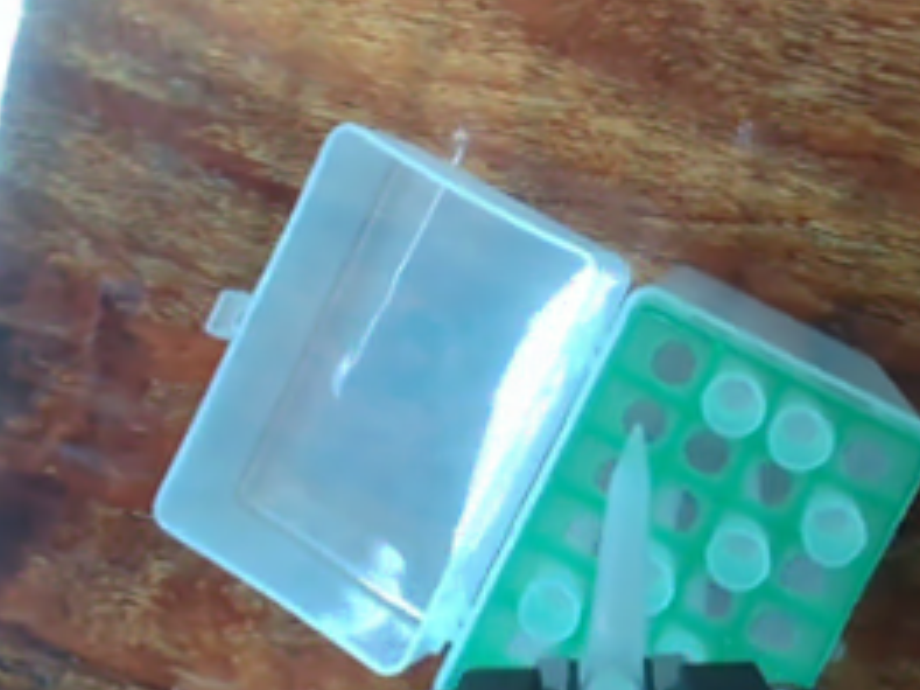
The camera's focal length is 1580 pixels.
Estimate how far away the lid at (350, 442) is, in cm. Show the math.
Physical span ≈ 12.7 cm
Opposite edges: (270, 597), (484, 188)
Apparent span = sqrt((484 - 270)^2 + (597 - 188)^2) = 462 px
Depth = focal length * physical span / apparent span = 1580 * 12.7 / 462 = 43.4 cm
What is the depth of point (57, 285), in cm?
54.2
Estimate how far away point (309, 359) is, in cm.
44.9
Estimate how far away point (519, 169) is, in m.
0.529
